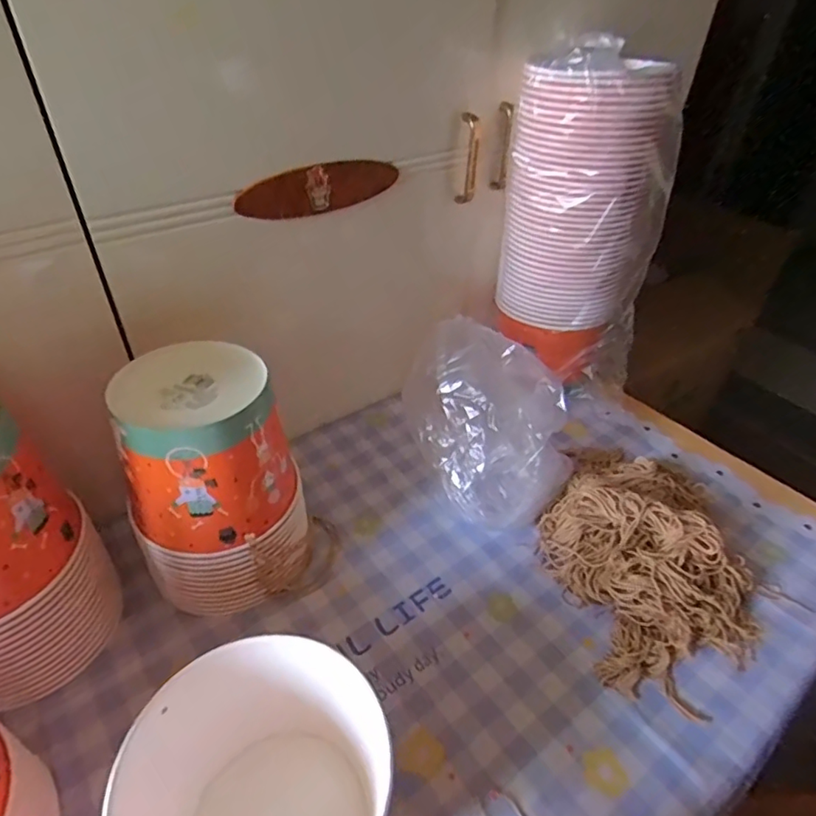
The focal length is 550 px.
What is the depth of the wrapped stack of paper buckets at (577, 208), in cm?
70.1
